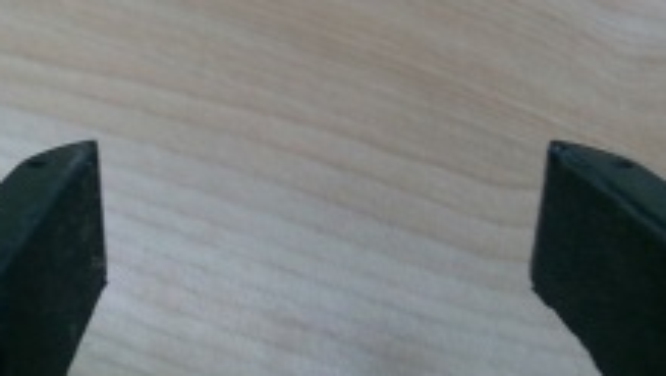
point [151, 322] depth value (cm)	14.5
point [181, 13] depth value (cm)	17.8
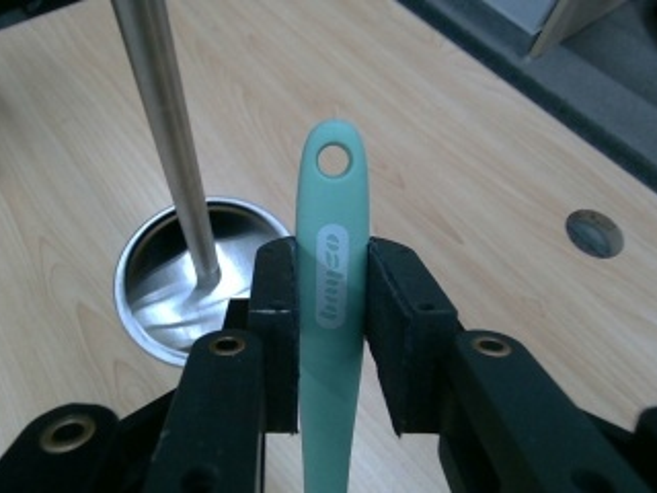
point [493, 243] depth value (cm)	39.0
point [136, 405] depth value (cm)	29.4
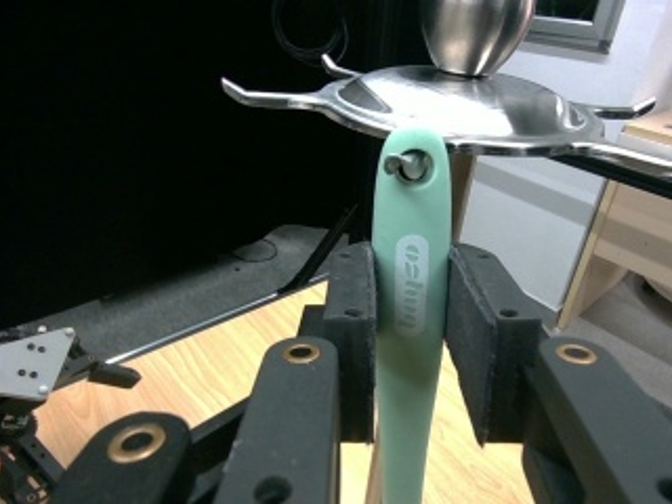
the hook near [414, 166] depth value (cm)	9.0
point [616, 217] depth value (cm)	131.9
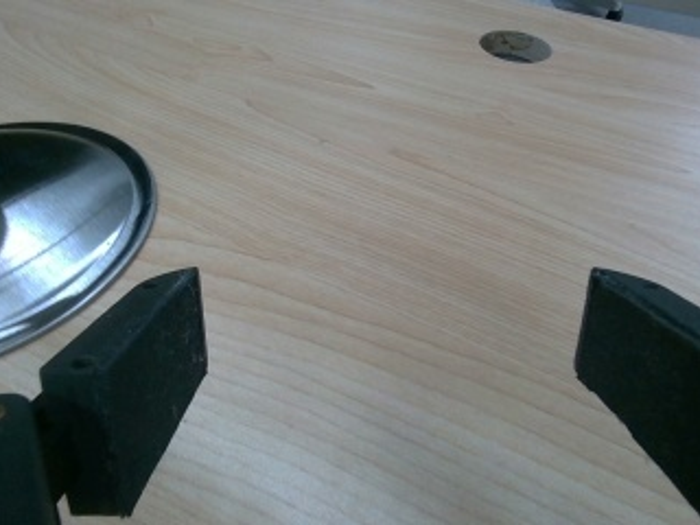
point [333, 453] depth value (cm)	14.3
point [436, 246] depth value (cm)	20.1
